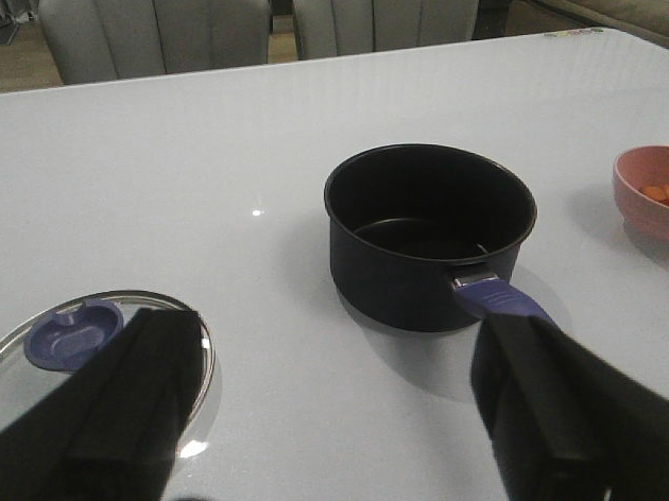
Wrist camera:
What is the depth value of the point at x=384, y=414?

14.5 in

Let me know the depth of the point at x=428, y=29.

51.1 in

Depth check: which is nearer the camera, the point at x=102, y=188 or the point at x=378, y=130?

the point at x=102, y=188

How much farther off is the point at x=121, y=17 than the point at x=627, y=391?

41.3 in

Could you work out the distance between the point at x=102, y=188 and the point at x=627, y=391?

23.2 in

